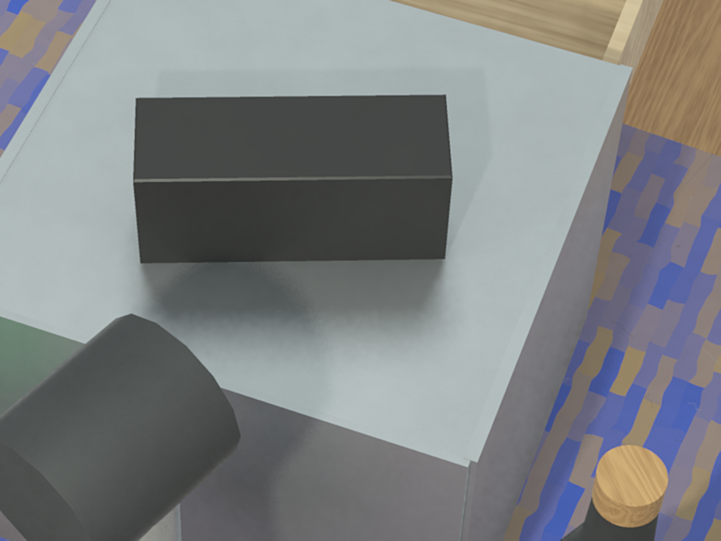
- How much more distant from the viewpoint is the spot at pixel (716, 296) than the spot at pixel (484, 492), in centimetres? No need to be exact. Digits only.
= 26
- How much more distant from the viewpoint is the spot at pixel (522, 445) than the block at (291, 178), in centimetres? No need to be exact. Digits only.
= 16
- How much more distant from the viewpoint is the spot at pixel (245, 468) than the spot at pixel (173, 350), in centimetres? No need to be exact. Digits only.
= 24
